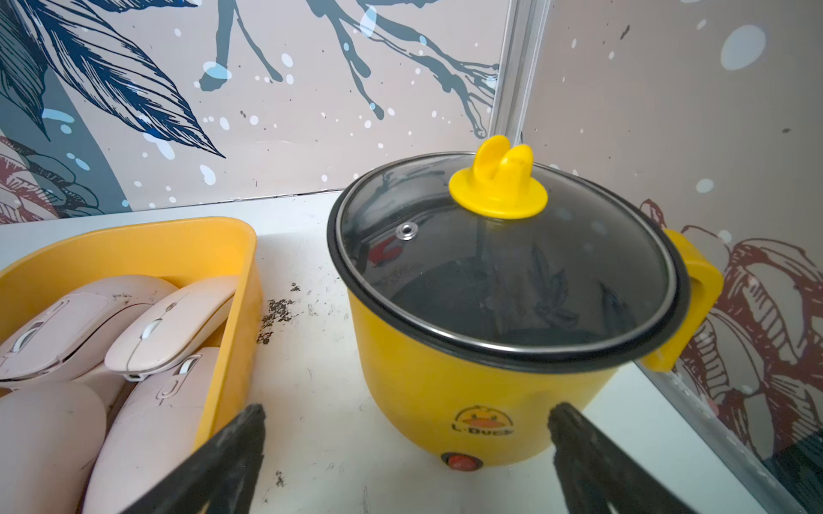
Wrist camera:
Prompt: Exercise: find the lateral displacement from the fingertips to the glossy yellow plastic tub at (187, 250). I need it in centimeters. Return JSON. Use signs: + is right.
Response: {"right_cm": -19.6}

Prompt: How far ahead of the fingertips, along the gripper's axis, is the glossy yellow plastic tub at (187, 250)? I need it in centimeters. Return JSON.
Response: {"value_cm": 16.3}

